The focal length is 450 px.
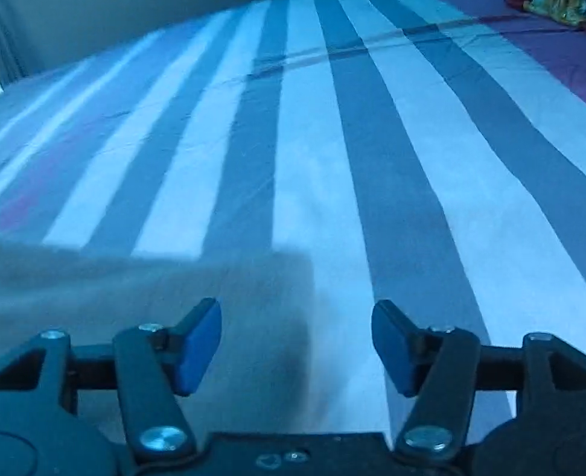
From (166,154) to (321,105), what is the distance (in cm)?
13.6

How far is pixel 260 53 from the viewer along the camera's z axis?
52.5 centimetres

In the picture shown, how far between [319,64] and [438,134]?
0.200 meters

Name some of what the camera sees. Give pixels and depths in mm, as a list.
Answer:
- wide bed [370,168]: 272 mm

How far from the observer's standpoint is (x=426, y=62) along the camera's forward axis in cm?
38.0

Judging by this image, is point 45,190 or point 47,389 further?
point 45,190

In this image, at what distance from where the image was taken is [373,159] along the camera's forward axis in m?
0.279

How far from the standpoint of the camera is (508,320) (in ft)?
0.543

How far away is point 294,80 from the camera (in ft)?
1.367

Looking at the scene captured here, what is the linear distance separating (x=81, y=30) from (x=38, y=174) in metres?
1.552

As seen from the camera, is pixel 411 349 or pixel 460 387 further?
pixel 411 349

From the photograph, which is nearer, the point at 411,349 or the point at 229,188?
the point at 411,349

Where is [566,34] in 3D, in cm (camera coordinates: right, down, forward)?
(29.7, -21.7, 38.1)

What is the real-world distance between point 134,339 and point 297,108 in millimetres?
305

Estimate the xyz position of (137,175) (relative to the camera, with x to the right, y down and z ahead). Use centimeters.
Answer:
(-12.7, -4.9, 34.6)

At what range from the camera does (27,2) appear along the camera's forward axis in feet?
4.860

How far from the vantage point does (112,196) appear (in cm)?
32.9

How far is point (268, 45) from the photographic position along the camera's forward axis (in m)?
0.549
